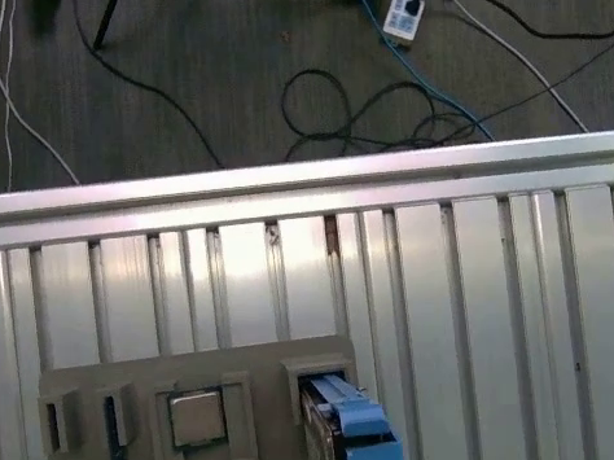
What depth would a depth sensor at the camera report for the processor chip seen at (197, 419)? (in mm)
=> 324
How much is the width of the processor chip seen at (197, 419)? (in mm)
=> 32
